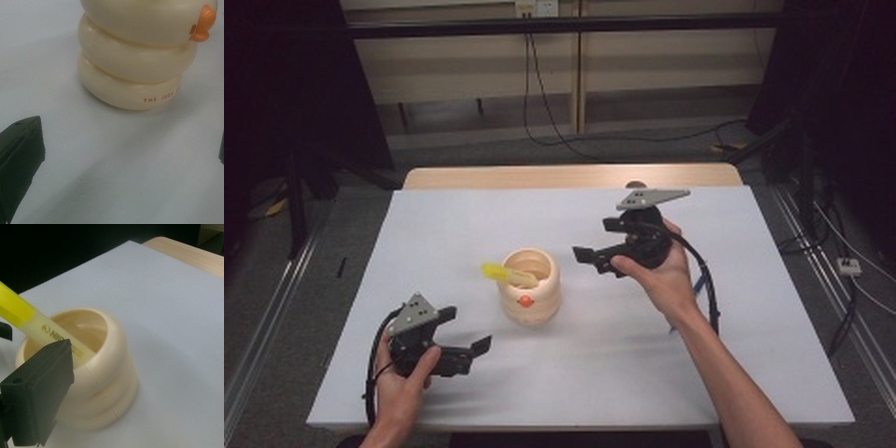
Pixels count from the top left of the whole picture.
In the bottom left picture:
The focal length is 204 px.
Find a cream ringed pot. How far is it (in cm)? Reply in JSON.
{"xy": [90, 373], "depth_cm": 15.9}
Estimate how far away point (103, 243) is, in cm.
88.0
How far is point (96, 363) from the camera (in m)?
0.162
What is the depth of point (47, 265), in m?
0.775
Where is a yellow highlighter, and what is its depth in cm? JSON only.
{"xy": [28, 319], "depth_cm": 18.3}
